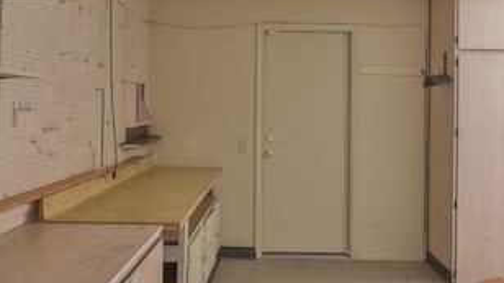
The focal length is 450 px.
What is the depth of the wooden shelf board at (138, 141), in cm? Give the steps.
Endpoints: (121, 147), (162, 136)
Physical size ≈ 36.2 cm
Apparent size = √((162 - 121)² + (147 - 136)²) = 42 px
Distance = focal length · physical size / apparent size = 450 · 36.2 / 42 = 387.9 cm
